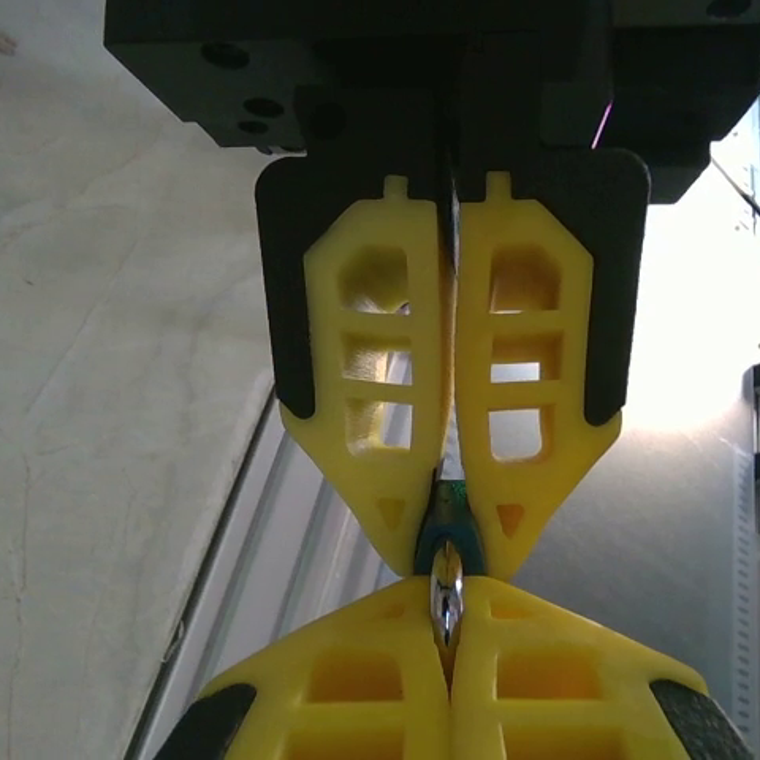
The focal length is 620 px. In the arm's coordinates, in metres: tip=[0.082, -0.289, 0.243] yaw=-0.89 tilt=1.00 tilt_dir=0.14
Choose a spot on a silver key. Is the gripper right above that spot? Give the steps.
Silver key: at (448, 599)
Spot straight below the gripper: (108, 612)
Offset right in the picture ≈ -0.007 m, after correcting for the viewing angle (in raw pixels, the point is right of the landing spot)
Offset up in the picture ≈ 0.002 m
Picture right, in the arm's axes = (cos(yaw), sin(yaw)) = (cos(-0.89), sin(-0.89)) = (0.629, -0.777)
Picture up, in the arm's axes = (-sin(yaw), cos(yaw)) = (0.777, 0.629)
Move = offset right × picture right + offset up × picture up = -0.007 × (0.629, -0.777) + 0.002 × (0.777, 0.629) = (-0.003, 0.007) m
New position = tip + move = (0.082, -0.289) + (-0.003, 0.007) = (0.079, -0.282) m
Distance to move = √((-0.003)² + 0.007²) = 0.008 m
Lined up (within 0.02 m)? 0.008 < 0.02, so yes
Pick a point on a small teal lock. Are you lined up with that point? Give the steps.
Small teal lock: at (450, 520)
Spot straight below the gripper: (108, 612)
Offset right in the picture ≈ 0.000 m
Offset up in the picture ≈ 0.014 m
Picture right, in the arm's axes = (cos(yaw), sin(yaw)) = (cos(-0.89), sin(-0.89)) = (0.629, -0.777)
Picture up, in the arm's axes = (-sin(yaw), cos(yaw)) = (0.777, 0.629)
Move = offset right × picture right + offset up × picture up = 0.000 × (0.629, -0.777) + 0.014 × (0.777, 0.629) = (0.011, 0.009) m
New position = tip + move = (0.082, -0.289) + (0.011, 0.009) = (0.093, -0.280) m
Distance to move = √(0.011² + 0.009²) = 0.014 m
Lined up (within 0.02 m)? 0.014 < 0.02, so yes
